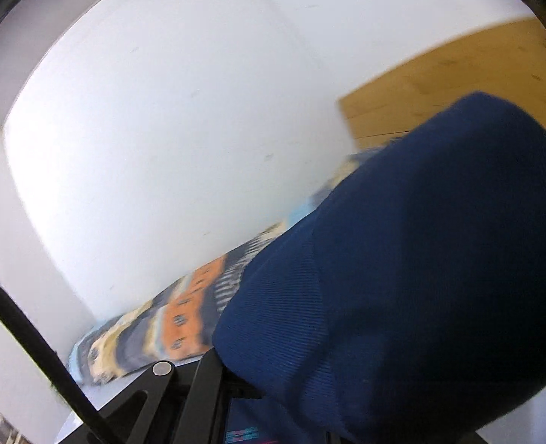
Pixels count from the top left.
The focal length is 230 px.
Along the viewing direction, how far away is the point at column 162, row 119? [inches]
38.0 inches

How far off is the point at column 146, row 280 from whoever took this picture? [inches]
46.1 inches

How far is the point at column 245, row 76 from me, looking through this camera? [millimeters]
950 millimeters

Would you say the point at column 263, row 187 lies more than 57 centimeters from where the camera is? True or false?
true

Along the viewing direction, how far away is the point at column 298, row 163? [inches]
42.6 inches

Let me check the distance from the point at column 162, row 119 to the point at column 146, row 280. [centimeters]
88.4 centimeters

